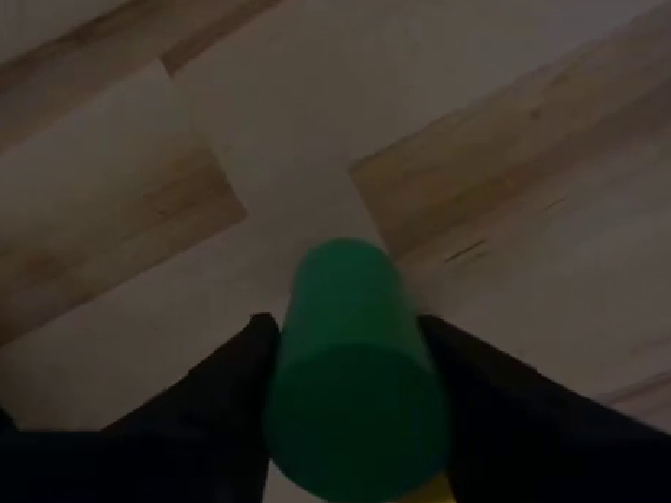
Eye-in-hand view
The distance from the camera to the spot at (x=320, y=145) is 11.8 centimeters.
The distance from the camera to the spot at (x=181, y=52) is 11.2 centimeters.
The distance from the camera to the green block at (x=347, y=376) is 7.2 centimeters.
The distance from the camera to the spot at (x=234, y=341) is 8.7 centimeters.
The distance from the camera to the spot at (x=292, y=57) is 11.2 centimeters.
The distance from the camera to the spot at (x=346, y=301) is 8.6 centimeters.
